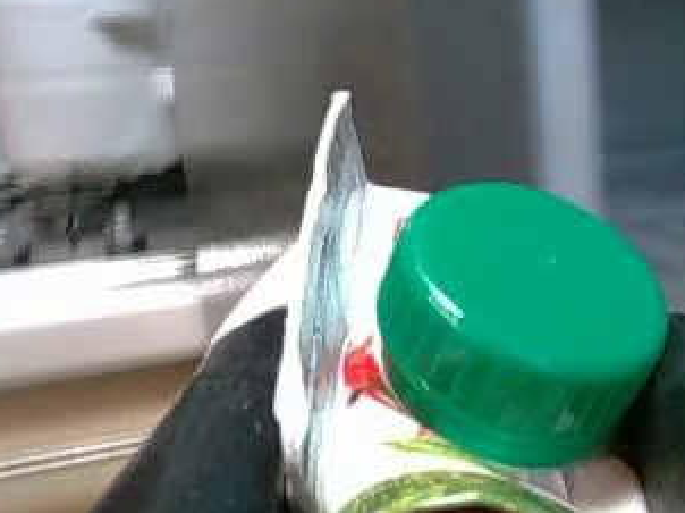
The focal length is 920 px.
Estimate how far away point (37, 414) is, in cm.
57.8
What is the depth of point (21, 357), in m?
0.559
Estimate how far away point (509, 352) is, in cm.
7.4
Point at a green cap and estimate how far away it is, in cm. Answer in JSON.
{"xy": [520, 309], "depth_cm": 7.7}
